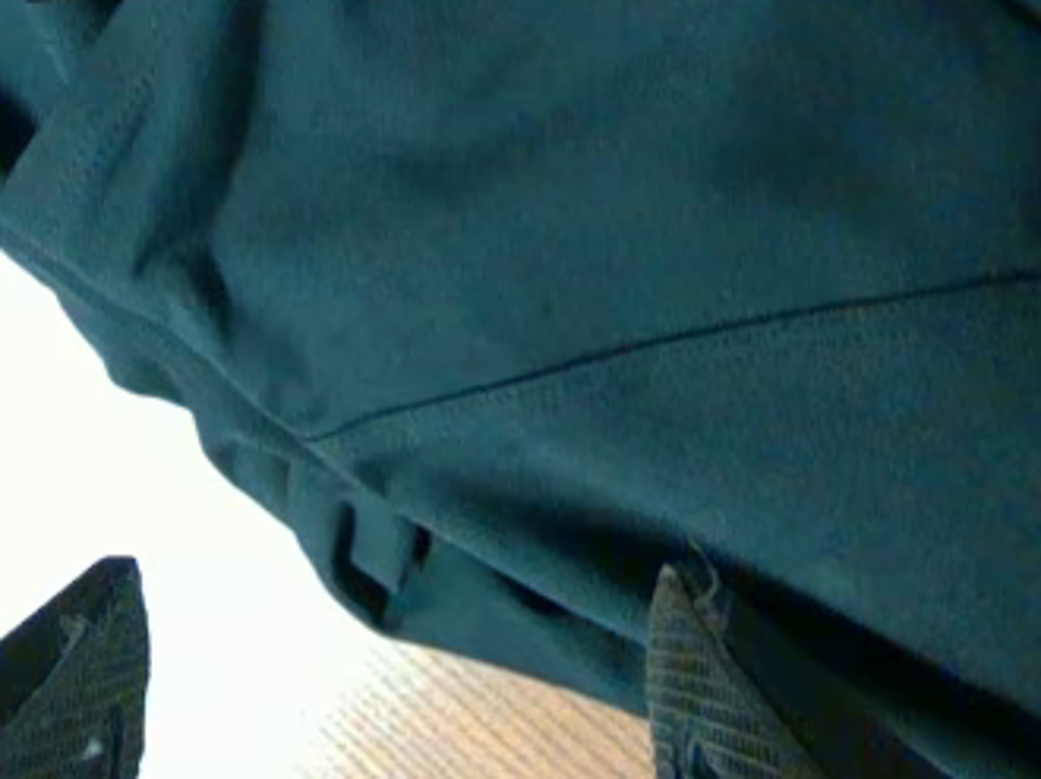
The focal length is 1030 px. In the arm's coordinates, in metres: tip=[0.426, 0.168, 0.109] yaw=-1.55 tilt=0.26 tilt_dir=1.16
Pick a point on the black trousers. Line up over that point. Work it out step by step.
Black trousers: pixel (588, 137)
Going straight down, the gripper lands at: (538, 268)
Gap right in the image ≈ 0.008 m
Gap up in the image ≈ 0.025 m
Image right, in the arm's axes = (cos(yaw), sin(yaw)) = (cos(-1.55), sin(-1.55)) = (0.021, -1.000)
Image up, in the arm's axes = (-sin(yaw), cos(yaw)) = (1.000, 0.021)
Move = gap right * image right + gap up * image up = 0.008 * (0.021, -1.000) + 0.025 * (1.000, 0.021) = (0.025, -0.007) m
New position = tip + move = (0.426, 0.168) + (0.025, -0.007) = (0.451, 0.161) m
Distance to move = sqrt(0.025^2 + (-0.007)^2) = 0.026 m
Lined up already (within 0.02 m)? 0.026 >= 0.02, so no
